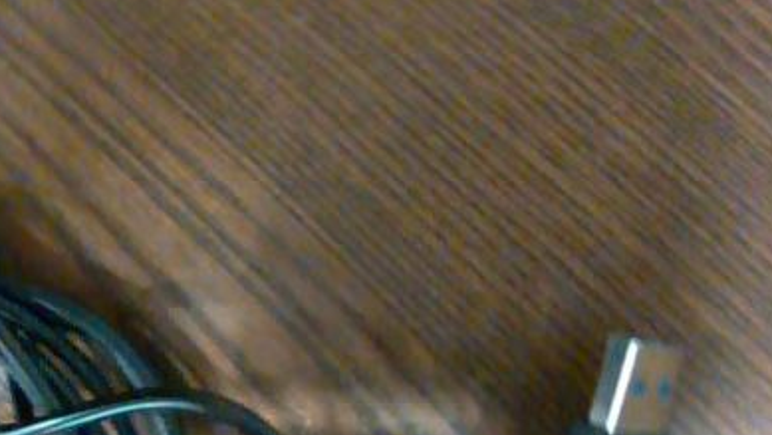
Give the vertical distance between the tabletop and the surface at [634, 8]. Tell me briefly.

It's 0.000 m up.

